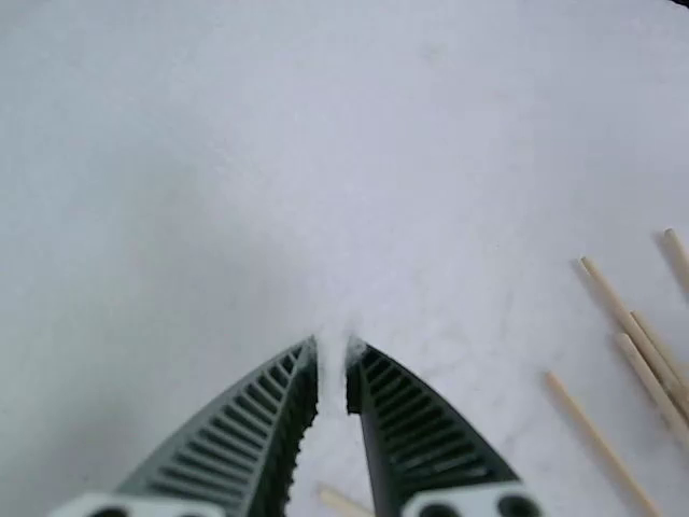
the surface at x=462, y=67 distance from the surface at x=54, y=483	304 mm
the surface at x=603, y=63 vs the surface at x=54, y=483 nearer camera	the surface at x=54, y=483
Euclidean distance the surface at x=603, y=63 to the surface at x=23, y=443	379 mm
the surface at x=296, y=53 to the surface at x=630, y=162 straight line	209 mm
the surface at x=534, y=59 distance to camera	314 mm
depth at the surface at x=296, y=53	306 mm
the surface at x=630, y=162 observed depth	278 mm
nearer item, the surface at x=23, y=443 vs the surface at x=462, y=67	the surface at x=23, y=443
